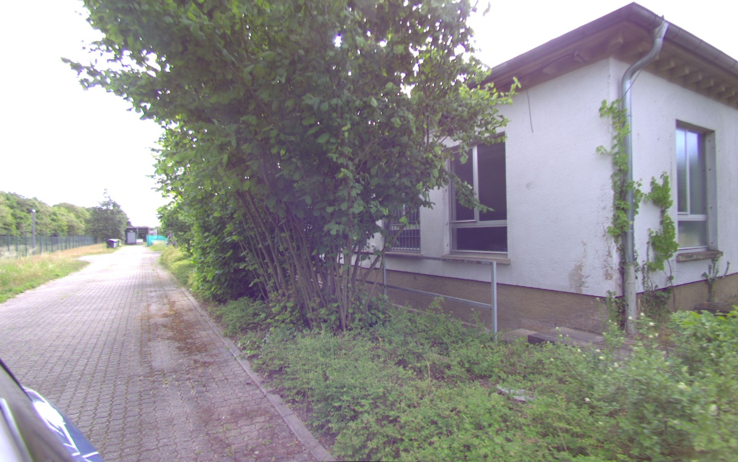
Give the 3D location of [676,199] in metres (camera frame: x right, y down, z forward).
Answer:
(4.84, -0.46, 5.92)

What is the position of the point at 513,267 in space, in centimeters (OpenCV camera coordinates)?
(266, 64, 678)

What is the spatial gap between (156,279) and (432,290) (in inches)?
454

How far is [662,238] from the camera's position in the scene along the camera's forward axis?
5.81 metres

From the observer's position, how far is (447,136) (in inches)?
188

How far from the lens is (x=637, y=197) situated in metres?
5.29

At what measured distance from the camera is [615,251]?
5.39 meters

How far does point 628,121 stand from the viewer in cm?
531

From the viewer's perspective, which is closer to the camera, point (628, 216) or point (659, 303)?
point (628, 216)

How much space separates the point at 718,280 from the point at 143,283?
15746 millimetres

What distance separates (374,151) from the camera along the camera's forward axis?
4.15 metres

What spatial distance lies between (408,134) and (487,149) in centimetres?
527

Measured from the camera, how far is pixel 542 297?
631 cm

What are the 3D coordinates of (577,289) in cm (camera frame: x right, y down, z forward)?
(324, 88, 578)

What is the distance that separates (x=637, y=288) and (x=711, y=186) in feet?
12.4

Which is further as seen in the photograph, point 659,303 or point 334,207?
point 659,303

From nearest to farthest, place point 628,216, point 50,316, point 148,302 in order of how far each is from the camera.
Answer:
1. point 628,216
2. point 50,316
3. point 148,302

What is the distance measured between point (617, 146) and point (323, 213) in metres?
4.19

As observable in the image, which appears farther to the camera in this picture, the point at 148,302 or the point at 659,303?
the point at 148,302

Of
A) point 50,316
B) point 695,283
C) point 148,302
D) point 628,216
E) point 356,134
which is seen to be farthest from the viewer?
point 148,302

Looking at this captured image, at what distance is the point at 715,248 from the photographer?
715 cm

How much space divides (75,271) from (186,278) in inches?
569

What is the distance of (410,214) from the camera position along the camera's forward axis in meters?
4.61
